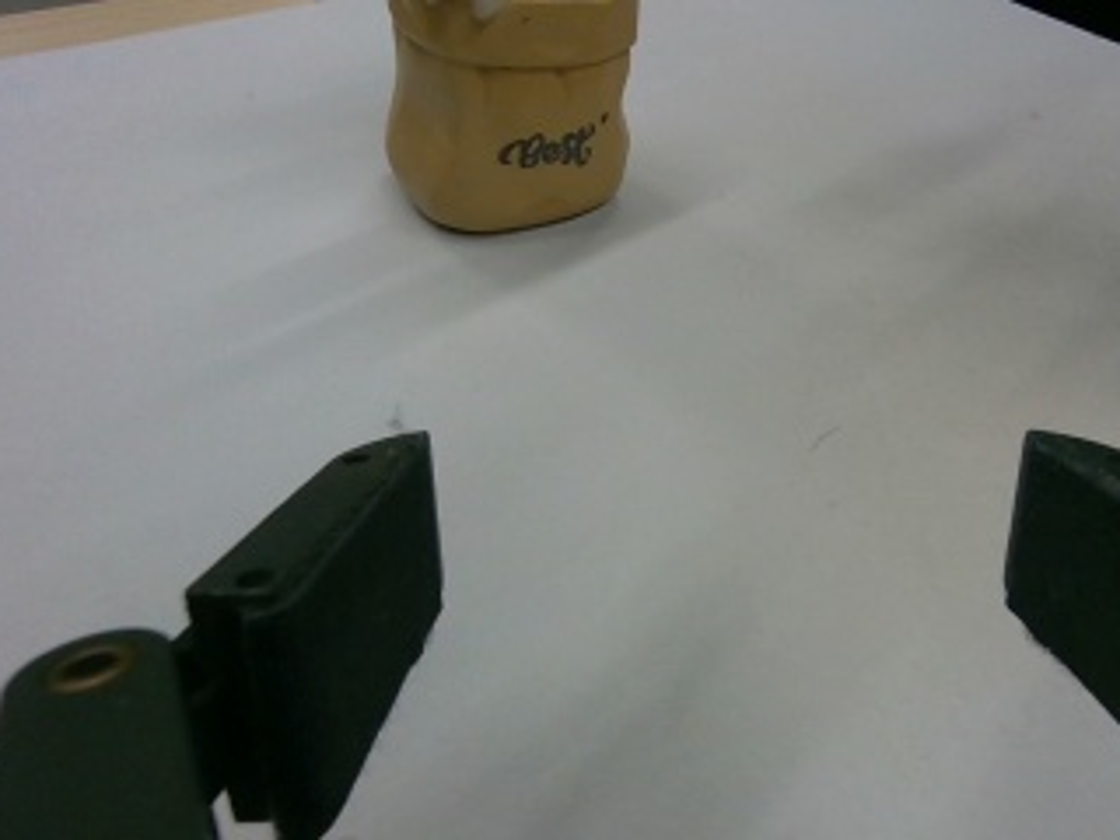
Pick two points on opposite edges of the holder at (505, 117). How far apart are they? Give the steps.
True size ≈ 7.7 cm
Edge pixels: (390, 117), (624, 117)
Apparent size = 624 − 390 = 234 px
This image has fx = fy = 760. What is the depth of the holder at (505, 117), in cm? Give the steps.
Distance = focal length × true size ÷ apparent size = 760 × 7.7 ÷ 234 = 25.0 cm
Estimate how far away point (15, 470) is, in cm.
17.8
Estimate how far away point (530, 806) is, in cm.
14.4
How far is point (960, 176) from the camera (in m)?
0.341
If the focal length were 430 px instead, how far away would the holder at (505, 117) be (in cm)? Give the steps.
Distance = focal length × true size ÷ apparent size = 430 × 7.7 ÷ 234 = 14.1 cm
